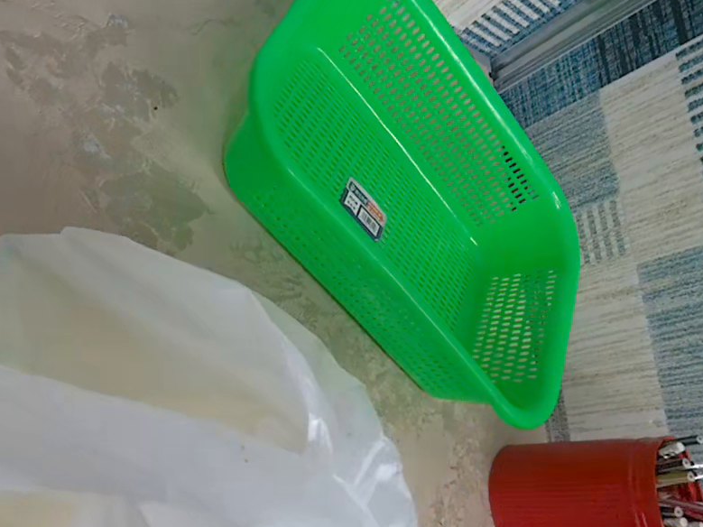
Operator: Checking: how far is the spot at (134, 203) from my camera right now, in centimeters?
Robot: 42.2 centimeters
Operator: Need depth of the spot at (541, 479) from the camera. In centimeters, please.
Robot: 58.9 centimeters
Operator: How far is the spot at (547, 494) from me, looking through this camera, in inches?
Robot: 22.8 inches
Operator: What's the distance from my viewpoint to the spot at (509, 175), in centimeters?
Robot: 66.1 centimeters
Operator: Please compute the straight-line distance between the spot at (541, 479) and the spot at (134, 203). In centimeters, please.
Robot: 44.1 centimeters
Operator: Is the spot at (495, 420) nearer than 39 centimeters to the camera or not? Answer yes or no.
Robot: no
